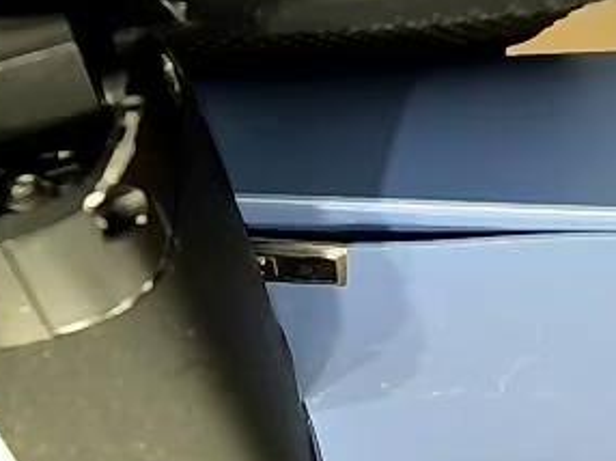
The range from the camera to the spot at pixel column 496, row 423 is 4.7in.
Looking at the spot at pixel column 524, row 403 and the spot at pixel column 203, row 384, what sits nearer the lens is the spot at pixel column 203, row 384.
The distance between the camera and the spot at pixel column 558, row 67 comes out to 4.8in.
The distance between the camera and the spot at pixel column 427, row 429 comes out to 4.7in.
From where the picture was taken, the spot at pixel column 586, row 87 is about 4.6in away.
A string stretched from the spot at pixel column 427, row 429 to the spot at pixel column 524, row 403 would measure 0.7in.
